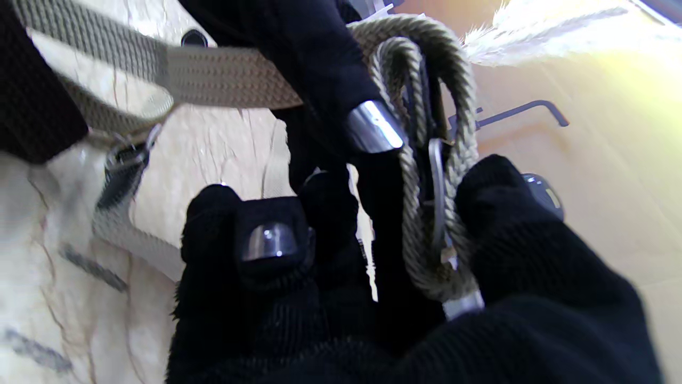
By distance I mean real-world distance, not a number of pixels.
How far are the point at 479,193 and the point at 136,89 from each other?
322 millimetres

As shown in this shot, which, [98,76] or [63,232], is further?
[98,76]

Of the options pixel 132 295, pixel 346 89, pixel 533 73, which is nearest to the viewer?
pixel 346 89

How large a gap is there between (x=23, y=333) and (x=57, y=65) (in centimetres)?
18.5

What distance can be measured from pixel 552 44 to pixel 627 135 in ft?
0.67

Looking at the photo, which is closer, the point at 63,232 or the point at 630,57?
the point at 63,232

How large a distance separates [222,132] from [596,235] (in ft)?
1.60

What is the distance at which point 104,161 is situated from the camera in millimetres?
229

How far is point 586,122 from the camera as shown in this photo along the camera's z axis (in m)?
0.40

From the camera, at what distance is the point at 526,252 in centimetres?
6.5

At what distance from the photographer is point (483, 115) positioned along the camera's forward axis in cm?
47.1

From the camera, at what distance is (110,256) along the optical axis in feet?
0.69

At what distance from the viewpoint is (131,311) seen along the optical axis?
0.706 feet

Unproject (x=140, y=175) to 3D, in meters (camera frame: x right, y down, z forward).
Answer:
(-0.148, -0.012, 0.214)

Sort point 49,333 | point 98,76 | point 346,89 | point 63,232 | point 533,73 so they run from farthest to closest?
point 533,73, point 98,76, point 63,232, point 49,333, point 346,89

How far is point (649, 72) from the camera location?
0.39 meters

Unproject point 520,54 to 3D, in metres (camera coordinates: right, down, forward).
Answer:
(0.310, -0.237, 0.497)

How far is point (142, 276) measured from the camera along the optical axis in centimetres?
23.2

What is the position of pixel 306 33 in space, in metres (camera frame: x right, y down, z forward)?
(-0.011, -0.052, 0.096)

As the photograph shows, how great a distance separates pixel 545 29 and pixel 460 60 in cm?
55.9

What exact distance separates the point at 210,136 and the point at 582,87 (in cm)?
53.2

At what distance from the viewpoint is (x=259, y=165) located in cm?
48.1

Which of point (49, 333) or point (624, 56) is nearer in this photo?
point (49, 333)
